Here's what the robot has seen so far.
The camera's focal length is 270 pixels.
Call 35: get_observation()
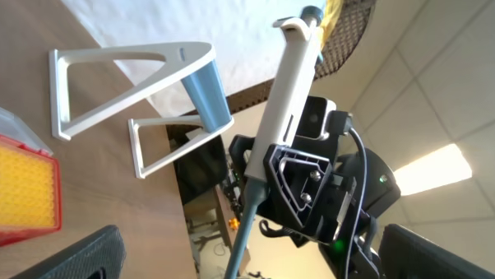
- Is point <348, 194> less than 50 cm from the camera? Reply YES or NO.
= YES.
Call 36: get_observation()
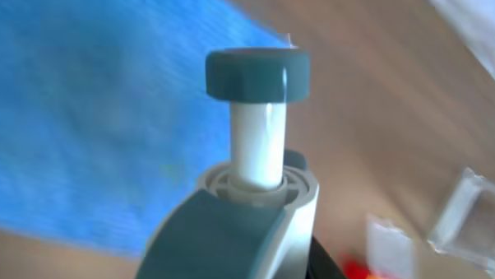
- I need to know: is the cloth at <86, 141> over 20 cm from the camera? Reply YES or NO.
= YES.
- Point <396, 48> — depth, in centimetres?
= 41.3
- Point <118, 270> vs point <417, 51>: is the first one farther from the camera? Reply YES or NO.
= NO.
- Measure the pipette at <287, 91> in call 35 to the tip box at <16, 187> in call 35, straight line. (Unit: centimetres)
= 26.1
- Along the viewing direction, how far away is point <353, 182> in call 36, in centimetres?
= 43.4
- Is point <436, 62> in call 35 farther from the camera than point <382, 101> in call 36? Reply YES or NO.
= YES.
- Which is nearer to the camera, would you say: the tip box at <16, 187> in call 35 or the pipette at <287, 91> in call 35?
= pipette
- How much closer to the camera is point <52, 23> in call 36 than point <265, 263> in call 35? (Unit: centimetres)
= 300.8
